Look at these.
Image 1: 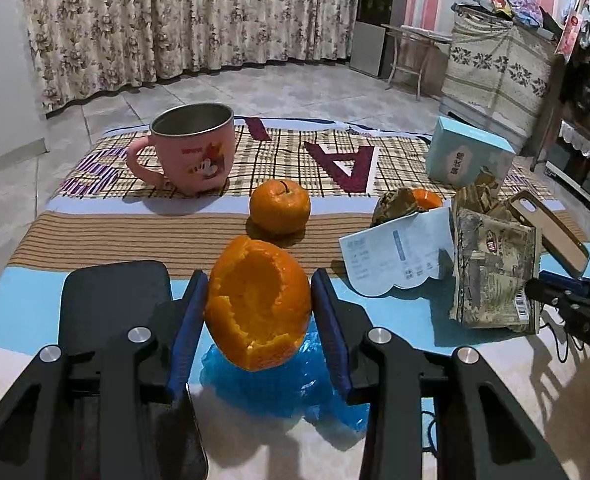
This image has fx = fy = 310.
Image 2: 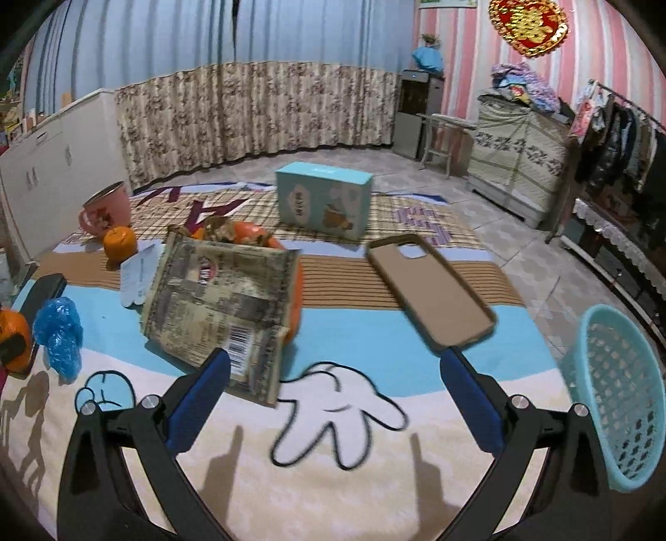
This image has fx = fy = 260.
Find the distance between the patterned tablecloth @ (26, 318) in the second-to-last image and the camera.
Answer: 0.15 m
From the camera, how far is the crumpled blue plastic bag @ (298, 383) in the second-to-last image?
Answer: 0.14 m
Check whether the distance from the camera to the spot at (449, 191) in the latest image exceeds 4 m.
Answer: No
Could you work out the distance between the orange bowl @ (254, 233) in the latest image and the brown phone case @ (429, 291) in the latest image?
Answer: 0.16 m
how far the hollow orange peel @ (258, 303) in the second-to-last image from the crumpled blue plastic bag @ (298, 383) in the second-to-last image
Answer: 0.06 m
